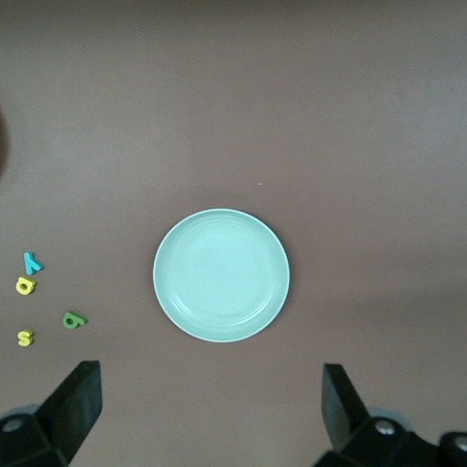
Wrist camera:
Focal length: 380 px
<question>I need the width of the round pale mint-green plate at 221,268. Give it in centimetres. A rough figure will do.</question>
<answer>20cm.</answer>
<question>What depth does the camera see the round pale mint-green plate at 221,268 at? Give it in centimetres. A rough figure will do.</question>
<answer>57cm.</answer>
